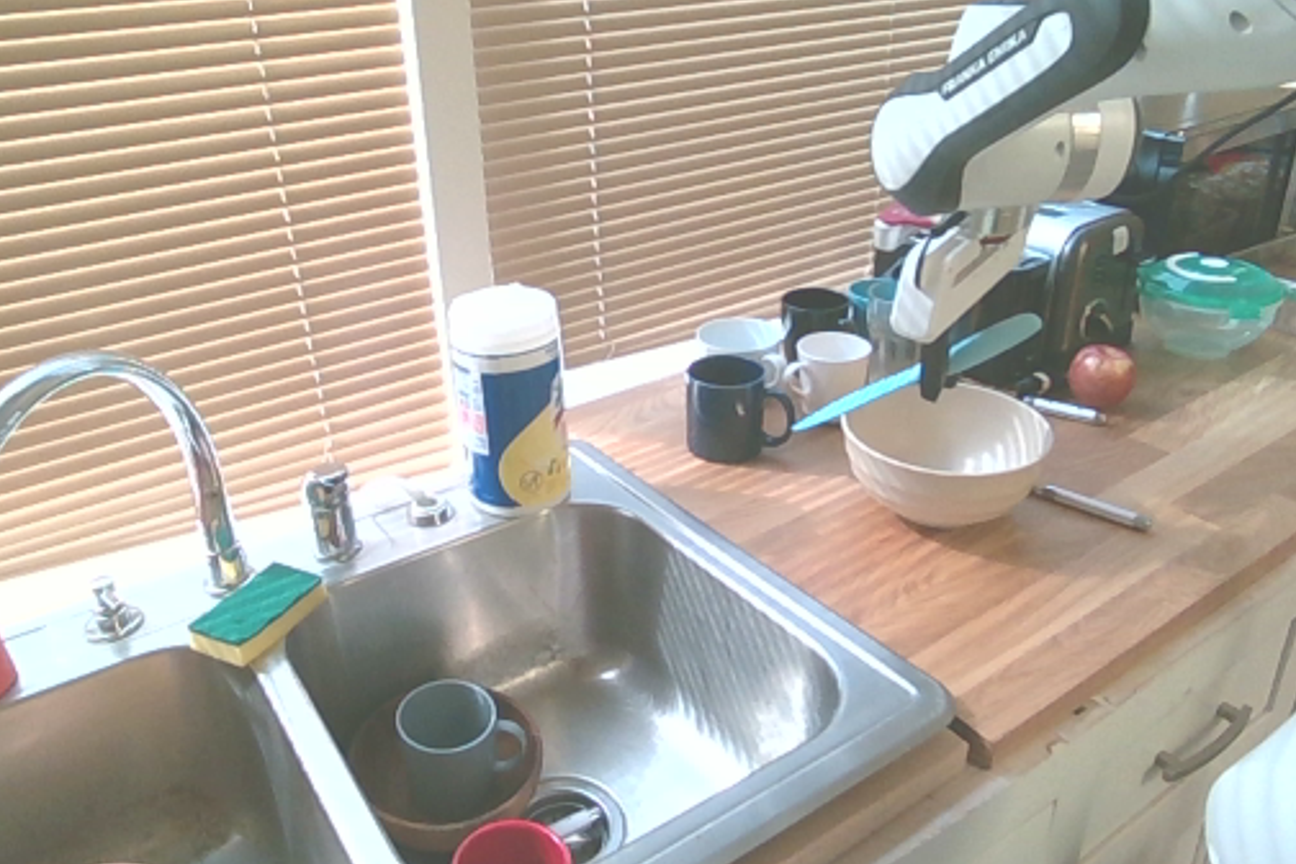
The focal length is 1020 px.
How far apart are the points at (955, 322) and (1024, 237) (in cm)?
11.5
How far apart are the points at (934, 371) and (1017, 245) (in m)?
0.134
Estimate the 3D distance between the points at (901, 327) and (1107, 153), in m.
0.200
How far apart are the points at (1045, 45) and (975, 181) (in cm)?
13.0
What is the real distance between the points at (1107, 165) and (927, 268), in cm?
14.7
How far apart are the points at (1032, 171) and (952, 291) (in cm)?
15.8
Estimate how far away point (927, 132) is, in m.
0.661
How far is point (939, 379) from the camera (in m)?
0.905
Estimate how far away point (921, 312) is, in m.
0.800
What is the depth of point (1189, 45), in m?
0.501
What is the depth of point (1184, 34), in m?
0.499
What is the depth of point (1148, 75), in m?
0.524
